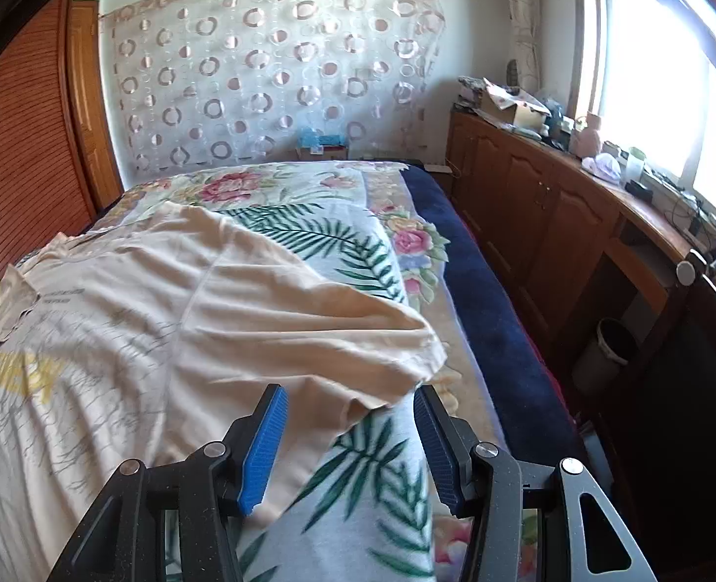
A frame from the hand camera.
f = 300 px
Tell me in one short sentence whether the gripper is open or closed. The gripper is open.
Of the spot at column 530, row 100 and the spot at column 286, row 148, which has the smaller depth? the spot at column 530, row 100
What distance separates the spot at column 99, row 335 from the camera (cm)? 18.7 centimetres
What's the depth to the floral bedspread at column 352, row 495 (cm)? 12.5 centimetres
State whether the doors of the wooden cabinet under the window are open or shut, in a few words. shut
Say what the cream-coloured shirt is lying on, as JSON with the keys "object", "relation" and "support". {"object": "cream-coloured shirt", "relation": "on", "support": "bed"}
